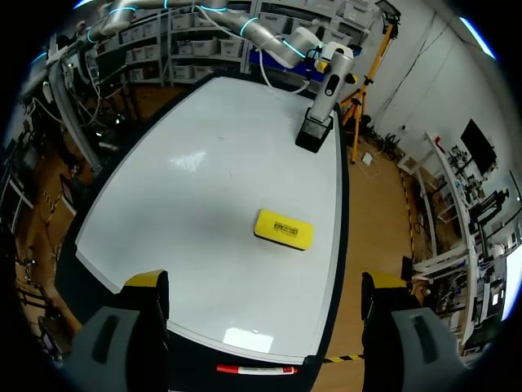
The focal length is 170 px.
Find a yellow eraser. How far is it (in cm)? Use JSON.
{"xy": [280, 229], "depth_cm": 30.9}
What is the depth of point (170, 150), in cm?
38.7
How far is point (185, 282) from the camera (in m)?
0.252
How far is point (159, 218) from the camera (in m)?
0.299
